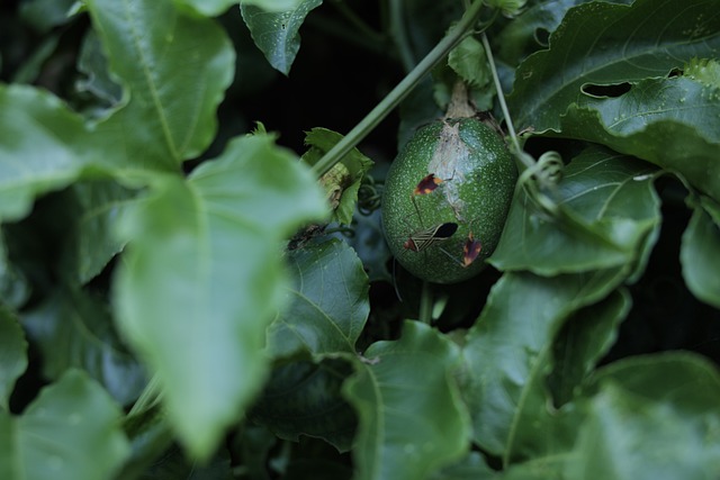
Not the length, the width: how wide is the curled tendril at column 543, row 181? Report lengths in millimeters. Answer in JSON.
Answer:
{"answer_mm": 14}
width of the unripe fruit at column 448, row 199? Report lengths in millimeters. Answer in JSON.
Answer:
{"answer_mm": 45}
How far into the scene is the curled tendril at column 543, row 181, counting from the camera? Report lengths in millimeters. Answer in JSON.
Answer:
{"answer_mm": 403}
